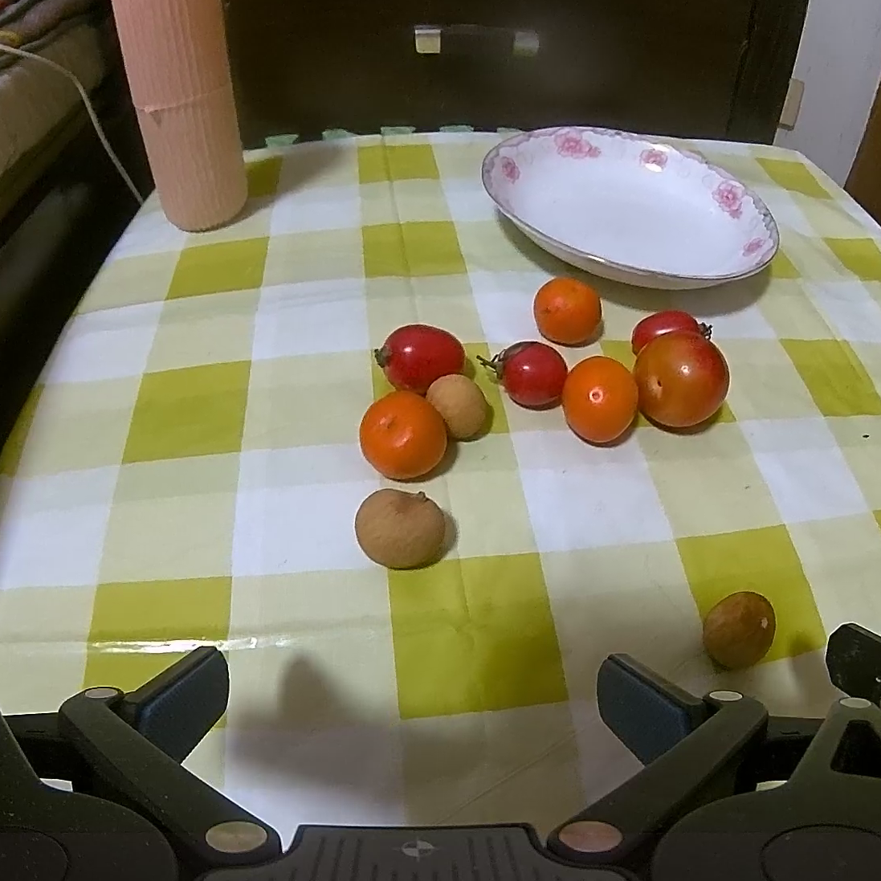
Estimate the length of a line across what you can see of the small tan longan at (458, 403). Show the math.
Physical size ≈ 2.7 cm
Edges: (442, 376), (478, 435)
Apparent size = √((478 - 442)² + (435 - 376)²) = 69 px
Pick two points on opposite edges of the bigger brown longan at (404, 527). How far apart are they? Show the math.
Physical size ≈ 2.7 cm
Edges: (399, 570), (409, 492)
Apparent size = √((409 - 399)² + (570 - 492)²) = 79 px
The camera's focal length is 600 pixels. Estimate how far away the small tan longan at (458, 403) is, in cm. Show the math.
Depth = focal length · physical size / apparent size = 600 · 2.7 / 69 = 23.5 cm
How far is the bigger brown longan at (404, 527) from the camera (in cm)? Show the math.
Depth = focal length · physical size / apparent size = 600 · 2.7 / 79 = 20.5 cm
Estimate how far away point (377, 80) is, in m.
0.368
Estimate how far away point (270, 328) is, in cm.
28.0
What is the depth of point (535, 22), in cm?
32.4
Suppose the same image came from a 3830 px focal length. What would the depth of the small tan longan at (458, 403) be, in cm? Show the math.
Depth = focal length · physical size / apparent size = 3830 · 2.7 / 69 = 149.9 cm
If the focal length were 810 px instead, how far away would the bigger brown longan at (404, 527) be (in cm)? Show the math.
Depth = focal length · physical size / apparent size = 810 · 2.7 / 79 = 27.7 cm
